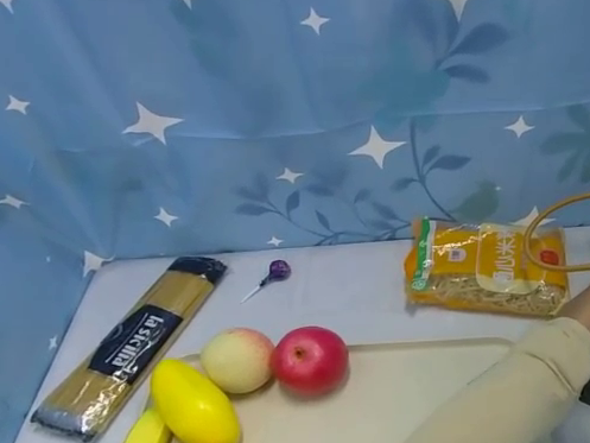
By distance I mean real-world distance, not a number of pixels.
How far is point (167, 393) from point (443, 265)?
1.110 feet

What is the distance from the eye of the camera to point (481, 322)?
0.61 m

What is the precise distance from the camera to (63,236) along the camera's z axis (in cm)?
77.9

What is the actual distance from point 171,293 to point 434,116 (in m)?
0.40

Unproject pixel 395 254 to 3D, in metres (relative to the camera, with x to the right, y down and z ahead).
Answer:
(0.135, 0.049, 0.752)

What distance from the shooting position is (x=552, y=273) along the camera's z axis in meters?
0.60

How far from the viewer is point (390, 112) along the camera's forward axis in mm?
593

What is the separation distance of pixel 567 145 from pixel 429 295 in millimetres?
249

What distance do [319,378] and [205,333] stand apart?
0.616ft

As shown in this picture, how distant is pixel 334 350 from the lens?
58.3 cm

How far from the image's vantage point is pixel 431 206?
71.7 centimetres

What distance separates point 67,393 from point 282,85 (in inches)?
16.93

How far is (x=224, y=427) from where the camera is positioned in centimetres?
56.3

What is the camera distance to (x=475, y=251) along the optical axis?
0.66 metres

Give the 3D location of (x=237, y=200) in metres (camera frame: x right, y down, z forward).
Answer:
(-0.067, -0.028, 0.731)

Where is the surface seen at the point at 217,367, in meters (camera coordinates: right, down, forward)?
(-0.080, 0.170, 0.602)

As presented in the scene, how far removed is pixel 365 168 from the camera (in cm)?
66.5
